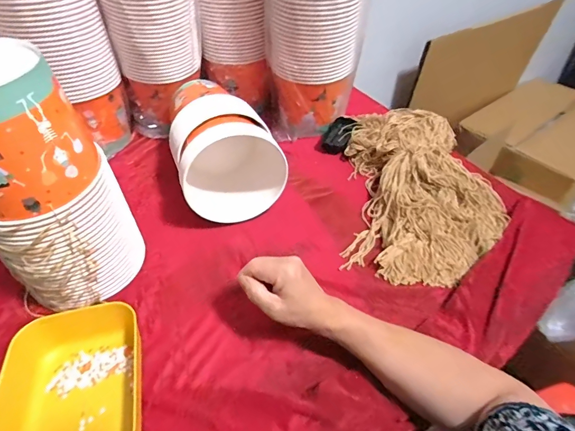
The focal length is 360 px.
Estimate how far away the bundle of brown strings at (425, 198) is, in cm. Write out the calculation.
Endpoints: (425, 110), (425, 285)
Actual size ≈ 31.1 cm
Size in the image = 285 − 110 = 175 px
Depth = focal length × actual size ÷ size in the image = 360 × 31.1 ÷ 175 = 64.0 cm
